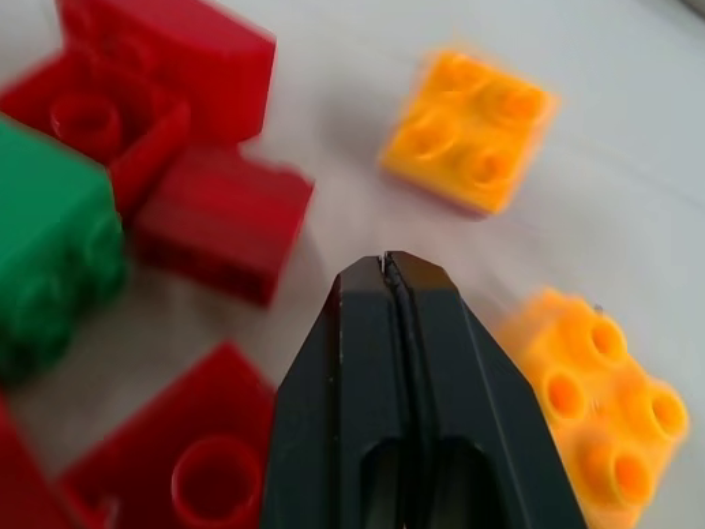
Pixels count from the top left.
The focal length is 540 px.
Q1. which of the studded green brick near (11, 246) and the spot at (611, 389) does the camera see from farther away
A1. The spot at (611, 389)

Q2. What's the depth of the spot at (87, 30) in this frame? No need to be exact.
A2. 12 cm

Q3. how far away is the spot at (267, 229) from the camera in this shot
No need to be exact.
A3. 11 cm

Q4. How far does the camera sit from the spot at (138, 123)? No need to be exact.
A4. 12 cm

